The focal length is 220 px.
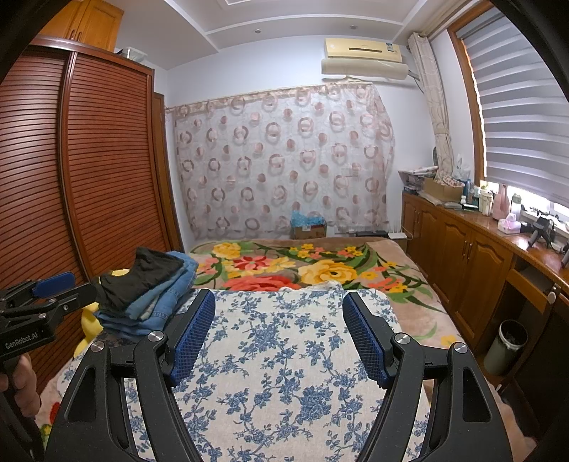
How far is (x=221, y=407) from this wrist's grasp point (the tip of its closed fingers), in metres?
0.268

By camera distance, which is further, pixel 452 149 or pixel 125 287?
pixel 452 149

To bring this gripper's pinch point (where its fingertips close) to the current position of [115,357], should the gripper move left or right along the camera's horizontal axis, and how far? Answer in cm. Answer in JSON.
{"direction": "left", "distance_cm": 6.9}

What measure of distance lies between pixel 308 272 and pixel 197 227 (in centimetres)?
168.8

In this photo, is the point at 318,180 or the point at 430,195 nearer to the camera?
the point at 430,195

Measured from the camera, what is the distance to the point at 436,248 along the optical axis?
4.656 feet

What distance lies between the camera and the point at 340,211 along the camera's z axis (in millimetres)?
2174

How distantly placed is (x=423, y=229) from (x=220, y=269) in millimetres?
1707

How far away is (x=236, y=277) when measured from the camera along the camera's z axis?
3.918 feet

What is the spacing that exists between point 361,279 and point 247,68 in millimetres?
2262

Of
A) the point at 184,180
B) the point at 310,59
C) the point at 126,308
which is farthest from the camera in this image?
the point at 184,180

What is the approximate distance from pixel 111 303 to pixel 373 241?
5.062 ft

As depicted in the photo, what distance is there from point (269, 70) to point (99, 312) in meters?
2.388

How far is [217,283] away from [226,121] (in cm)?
170.5

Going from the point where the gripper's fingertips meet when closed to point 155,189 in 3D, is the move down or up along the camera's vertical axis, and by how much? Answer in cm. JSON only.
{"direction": "up", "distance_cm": 35.0}

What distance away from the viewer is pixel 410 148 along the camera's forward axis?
1860mm

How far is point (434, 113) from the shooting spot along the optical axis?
142.3cm

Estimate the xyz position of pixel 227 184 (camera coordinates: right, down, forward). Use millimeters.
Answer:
(-544, -546, 2229)

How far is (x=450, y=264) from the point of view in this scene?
120.4cm

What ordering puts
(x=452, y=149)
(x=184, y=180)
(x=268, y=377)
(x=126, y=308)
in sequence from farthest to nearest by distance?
(x=184, y=180) → (x=452, y=149) → (x=126, y=308) → (x=268, y=377)

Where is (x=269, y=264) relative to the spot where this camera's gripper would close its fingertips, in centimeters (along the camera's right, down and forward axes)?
(-5.7, 13.9, 120.5)

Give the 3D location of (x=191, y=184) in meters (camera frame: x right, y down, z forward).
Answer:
(-0.978, -0.579, 2.269)

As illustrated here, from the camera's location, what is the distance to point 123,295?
352 mm

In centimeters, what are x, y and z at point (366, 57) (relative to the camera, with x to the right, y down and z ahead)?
(84.0, -169.7, 143.5)

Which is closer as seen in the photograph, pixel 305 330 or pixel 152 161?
pixel 305 330

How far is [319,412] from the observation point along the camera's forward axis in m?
0.232

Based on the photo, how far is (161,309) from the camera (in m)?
0.411
